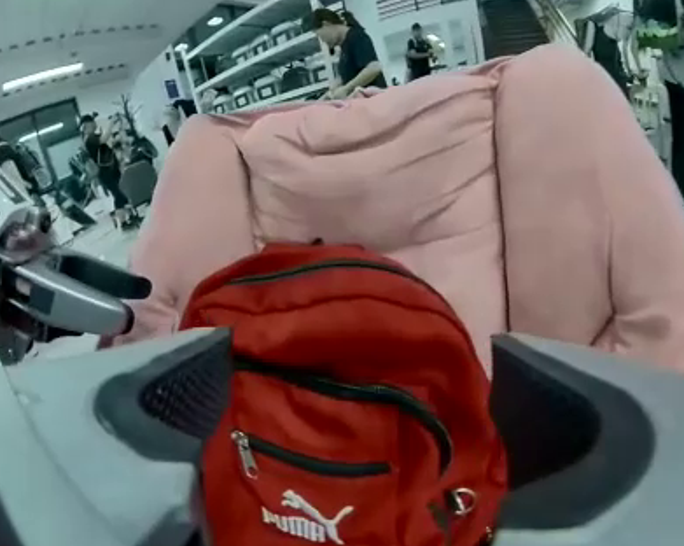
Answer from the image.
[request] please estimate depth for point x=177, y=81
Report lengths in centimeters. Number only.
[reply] 445.7
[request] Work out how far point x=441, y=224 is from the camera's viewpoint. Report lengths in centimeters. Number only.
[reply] 30.4
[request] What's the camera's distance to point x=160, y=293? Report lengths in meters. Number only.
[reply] 0.325
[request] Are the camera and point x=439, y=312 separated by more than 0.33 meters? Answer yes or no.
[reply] no
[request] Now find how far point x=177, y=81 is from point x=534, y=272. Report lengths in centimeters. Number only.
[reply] 715.5
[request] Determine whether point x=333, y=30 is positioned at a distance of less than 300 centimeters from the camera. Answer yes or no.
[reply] yes
